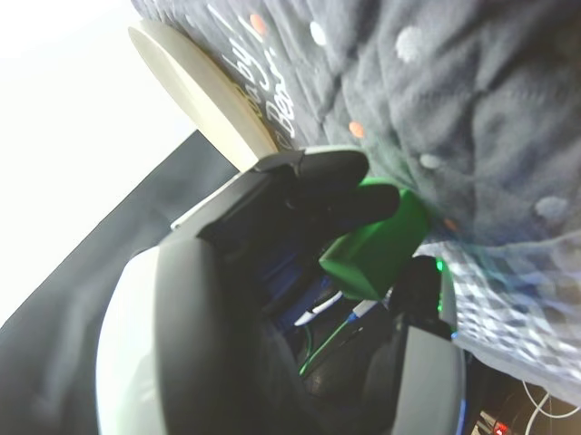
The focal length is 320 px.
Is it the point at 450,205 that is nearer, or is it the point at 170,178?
the point at 450,205

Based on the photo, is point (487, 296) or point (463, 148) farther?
point (487, 296)

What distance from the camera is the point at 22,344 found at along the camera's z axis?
79.6 cm

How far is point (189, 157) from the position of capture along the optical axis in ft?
3.110

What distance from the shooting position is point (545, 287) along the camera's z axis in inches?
5.64

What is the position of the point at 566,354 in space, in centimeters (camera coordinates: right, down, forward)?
(15.8, 6.4, 17.8)

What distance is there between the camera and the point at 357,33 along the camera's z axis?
0.374ft

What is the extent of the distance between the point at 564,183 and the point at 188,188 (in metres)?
0.957

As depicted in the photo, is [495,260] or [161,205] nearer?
[495,260]

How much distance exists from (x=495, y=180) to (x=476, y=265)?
7.7 cm

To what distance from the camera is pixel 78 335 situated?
0.829 meters

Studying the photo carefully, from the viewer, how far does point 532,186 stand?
0.108 meters

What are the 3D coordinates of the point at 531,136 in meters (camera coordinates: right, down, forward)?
(0.073, -0.035, 0.096)

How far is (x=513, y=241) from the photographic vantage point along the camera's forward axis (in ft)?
0.444

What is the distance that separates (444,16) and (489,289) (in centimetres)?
15.8

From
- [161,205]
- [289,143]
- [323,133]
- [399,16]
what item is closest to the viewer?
[399,16]

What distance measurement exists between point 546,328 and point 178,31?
0.350 metres

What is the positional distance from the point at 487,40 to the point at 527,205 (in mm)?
62

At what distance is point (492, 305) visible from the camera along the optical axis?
8.10 inches

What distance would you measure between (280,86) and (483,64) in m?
0.141

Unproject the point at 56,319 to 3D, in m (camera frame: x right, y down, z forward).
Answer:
(-0.657, 0.198, 0.826)

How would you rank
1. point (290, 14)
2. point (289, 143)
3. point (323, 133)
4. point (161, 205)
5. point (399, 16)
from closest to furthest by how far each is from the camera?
point (399, 16)
point (290, 14)
point (323, 133)
point (289, 143)
point (161, 205)

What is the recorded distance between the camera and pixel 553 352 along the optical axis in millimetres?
189
